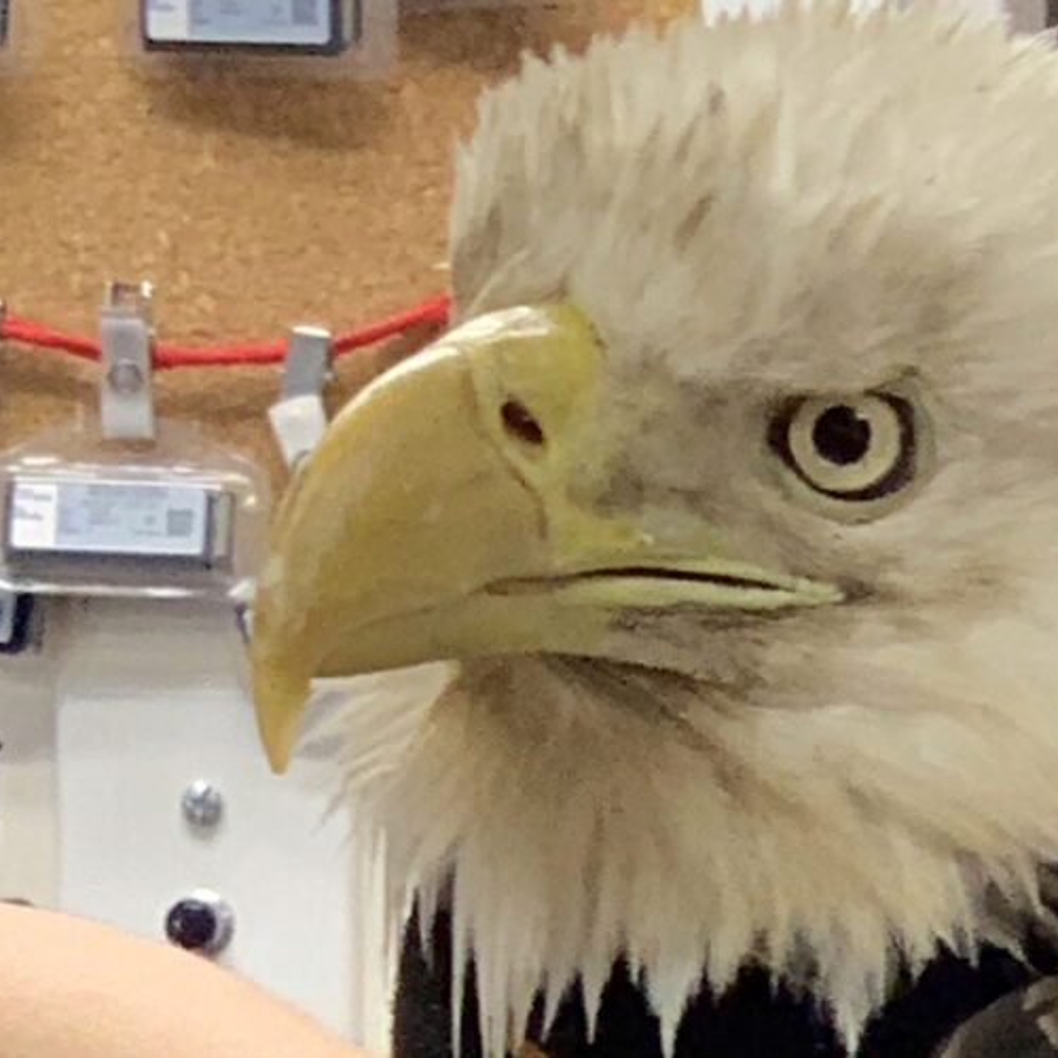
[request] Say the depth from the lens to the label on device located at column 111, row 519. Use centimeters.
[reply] 72.2 cm
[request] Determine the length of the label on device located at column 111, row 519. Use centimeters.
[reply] 4.3 cm
